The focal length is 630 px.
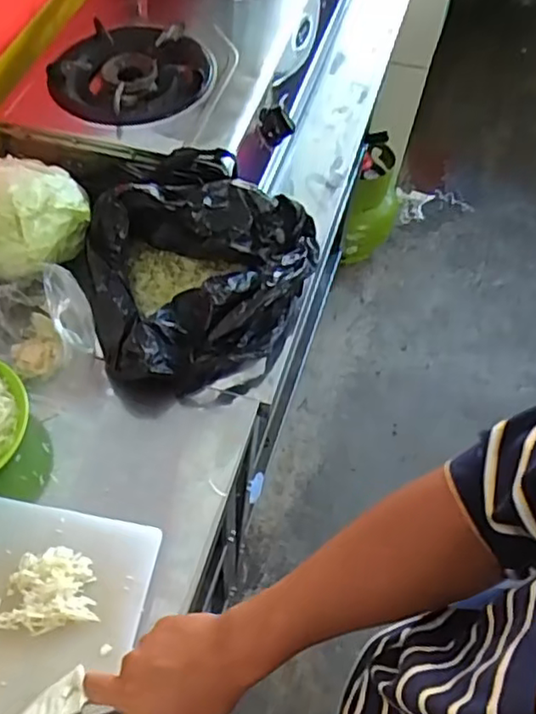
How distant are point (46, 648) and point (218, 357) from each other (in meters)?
0.352

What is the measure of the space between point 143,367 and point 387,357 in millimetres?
1115

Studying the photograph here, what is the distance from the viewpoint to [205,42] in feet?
2.996

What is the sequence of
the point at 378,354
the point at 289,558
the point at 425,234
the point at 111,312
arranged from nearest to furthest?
the point at 111,312 → the point at 289,558 → the point at 378,354 → the point at 425,234

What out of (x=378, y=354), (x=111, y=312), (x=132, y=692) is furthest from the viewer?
(x=378, y=354)

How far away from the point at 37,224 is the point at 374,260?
4.181 feet

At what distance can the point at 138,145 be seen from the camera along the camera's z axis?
2.621 ft

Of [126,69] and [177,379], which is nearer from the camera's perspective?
[177,379]

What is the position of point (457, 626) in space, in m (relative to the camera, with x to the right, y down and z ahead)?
(0.132, 0.191, 0.441)

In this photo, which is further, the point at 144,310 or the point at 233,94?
the point at 233,94

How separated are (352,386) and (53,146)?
101.0 cm

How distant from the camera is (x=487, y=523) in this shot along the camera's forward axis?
0.414 m

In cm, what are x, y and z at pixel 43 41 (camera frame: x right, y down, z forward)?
(-34.6, -47.4, 99.1)

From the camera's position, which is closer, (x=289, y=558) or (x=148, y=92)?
(x=148, y=92)

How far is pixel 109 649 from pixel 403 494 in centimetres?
30.8

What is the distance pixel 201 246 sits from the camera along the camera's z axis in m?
0.762

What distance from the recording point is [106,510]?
2.065 ft

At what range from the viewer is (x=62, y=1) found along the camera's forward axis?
0.983 meters

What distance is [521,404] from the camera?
1704 millimetres

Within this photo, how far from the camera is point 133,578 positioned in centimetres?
58.8

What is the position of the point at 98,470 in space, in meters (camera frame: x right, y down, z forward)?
(-0.185, 0.125, 0.662)

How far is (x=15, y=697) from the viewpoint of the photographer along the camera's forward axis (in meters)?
0.524

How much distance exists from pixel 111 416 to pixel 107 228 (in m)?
0.217
